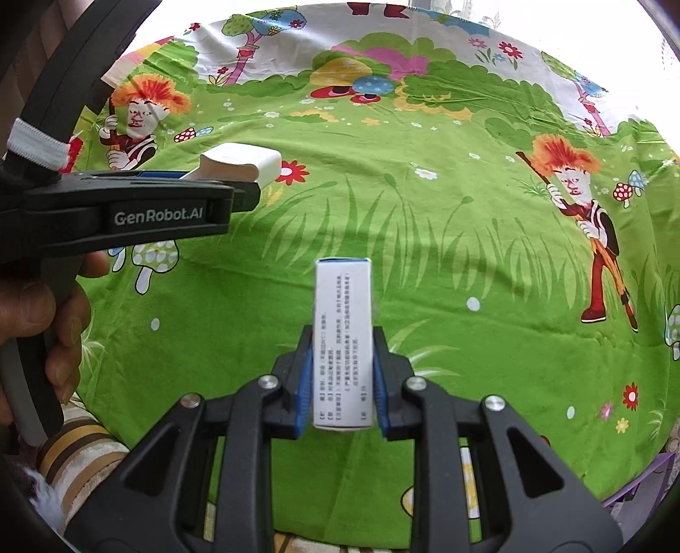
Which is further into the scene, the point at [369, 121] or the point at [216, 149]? The point at [369, 121]
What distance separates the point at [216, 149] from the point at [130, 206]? Roughly 13 centimeters
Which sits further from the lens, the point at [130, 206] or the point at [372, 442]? The point at [372, 442]
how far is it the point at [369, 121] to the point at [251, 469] Roughly 31 centimeters
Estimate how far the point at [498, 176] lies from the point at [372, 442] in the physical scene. Roughly 26 centimeters
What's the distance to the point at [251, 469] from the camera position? Roughly 4 centimeters
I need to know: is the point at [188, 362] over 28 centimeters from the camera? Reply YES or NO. NO
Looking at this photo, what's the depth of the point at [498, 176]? Roughly 22 centimeters
